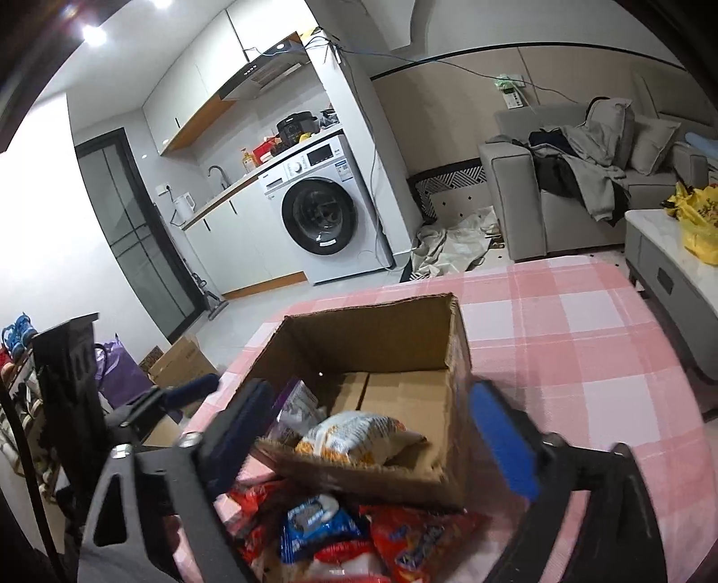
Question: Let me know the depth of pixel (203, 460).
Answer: Approximately 7.5 centimeters.

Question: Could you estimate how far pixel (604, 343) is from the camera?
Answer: Approximately 24.9 centimeters.

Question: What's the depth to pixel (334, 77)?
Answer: Approximately 126.2 centimeters.

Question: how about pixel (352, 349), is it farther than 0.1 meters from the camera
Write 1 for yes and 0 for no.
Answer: 1

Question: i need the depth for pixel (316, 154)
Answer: Approximately 151.1 centimeters.

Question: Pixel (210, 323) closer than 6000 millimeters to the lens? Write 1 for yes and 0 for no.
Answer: 1

